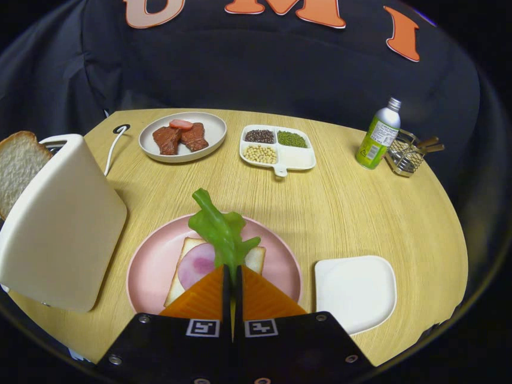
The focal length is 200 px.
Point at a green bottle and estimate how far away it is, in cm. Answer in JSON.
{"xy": [386, 121], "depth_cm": 29.8}
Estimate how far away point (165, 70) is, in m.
0.595
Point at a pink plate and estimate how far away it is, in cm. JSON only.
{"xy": [155, 257], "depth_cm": 22.1}
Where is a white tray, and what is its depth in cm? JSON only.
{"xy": [296, 158], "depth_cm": 39.0}
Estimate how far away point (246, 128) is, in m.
0.468
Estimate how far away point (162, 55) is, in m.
0.542
